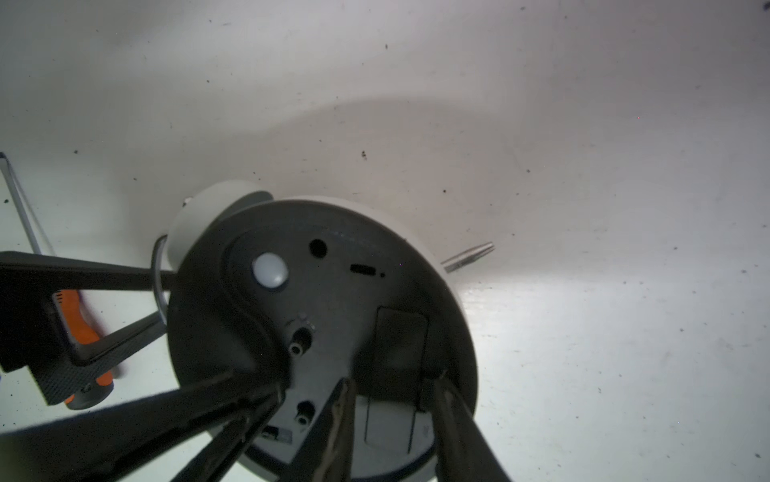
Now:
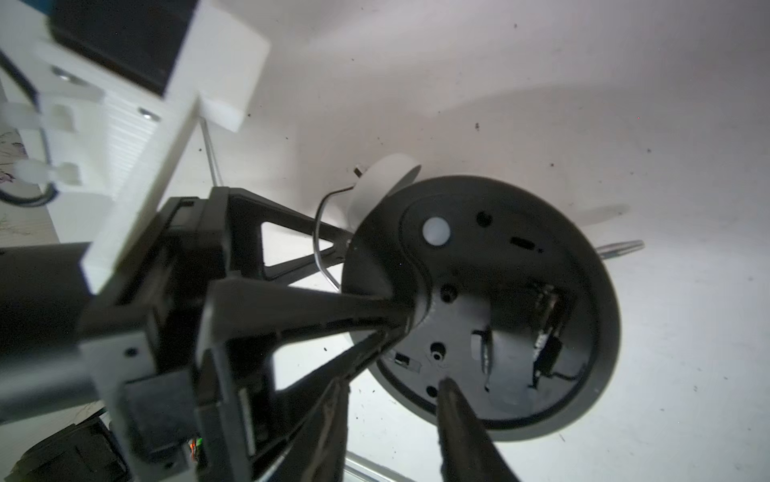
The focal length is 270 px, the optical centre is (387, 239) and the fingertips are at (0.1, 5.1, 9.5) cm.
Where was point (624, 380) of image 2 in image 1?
[539, 395]
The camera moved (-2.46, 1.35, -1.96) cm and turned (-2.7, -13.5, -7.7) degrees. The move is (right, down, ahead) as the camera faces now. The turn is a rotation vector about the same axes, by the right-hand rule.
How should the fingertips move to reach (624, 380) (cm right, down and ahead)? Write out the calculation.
In image 1: (539, 395)
Lens distortion: small
Without the rotation = (539, 395) rotated by (2.7, 13.5, 7.7) degrees = (604, 429)
Shift in y = 429 − 380 = 49 px
Pixels from centre = 429 − 239 = 190 px
Depth = (focal length × move down − pixels from centre × move ahead) / shift = (270 × 1.35 − 190 × (-1.96)) / 49 = (364.5 − (-372.4)) / 49 = 736.9 / 49 = 15.0 cm
Right of the camera ≈ 13.2 cm
Down from the camera ≈ 7.3 cm
From the fingertips = (right, down, depth) − fingertips = (13.2, 7.3, 15.0) − (0.1, 5.1, 9.5) = (13.1, 2.2, 5.5) cm
Would the fingertips close on that exact spot? no
